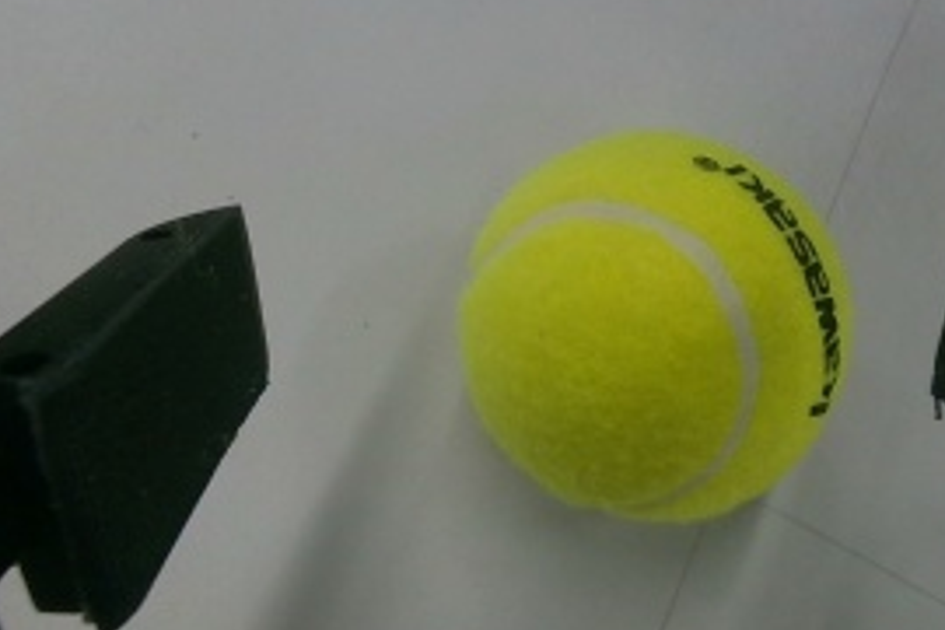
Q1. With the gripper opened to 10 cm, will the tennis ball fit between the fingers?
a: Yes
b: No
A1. a: Yes

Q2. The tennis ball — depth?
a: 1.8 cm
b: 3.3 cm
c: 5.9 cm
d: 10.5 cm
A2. d: 10.5 cm

